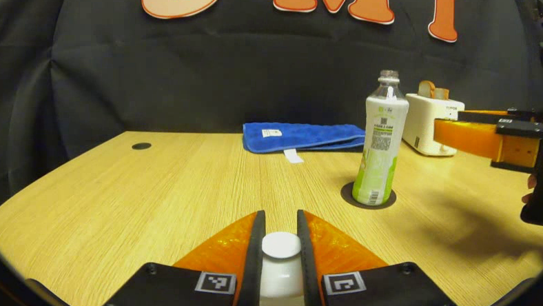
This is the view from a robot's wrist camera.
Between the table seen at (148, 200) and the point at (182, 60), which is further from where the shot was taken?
The point at (182, 60), I'd say.
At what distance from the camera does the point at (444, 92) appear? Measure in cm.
I'd say 43.2 centimetres.
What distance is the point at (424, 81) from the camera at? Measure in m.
Looks like 0.479 metres.
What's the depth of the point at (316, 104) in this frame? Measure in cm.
The point at (316, 104) sits about 61.5 centimetres away.
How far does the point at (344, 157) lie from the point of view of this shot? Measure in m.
Around 0.515 metres.
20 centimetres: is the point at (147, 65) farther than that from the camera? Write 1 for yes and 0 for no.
1
